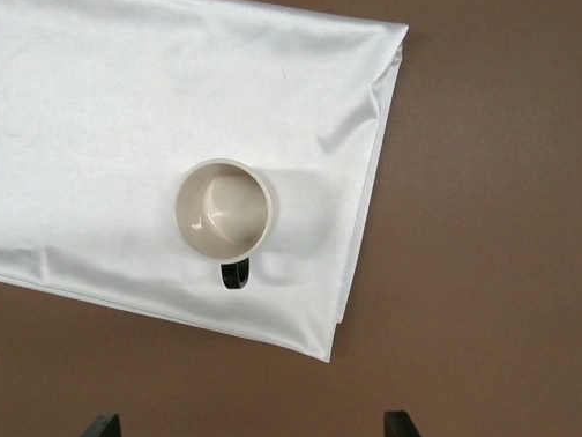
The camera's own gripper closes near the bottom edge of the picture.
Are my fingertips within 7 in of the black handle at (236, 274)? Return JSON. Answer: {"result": false}
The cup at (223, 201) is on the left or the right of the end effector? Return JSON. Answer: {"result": "left"}
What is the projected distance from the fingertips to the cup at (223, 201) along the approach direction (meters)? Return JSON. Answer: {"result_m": 0.338}
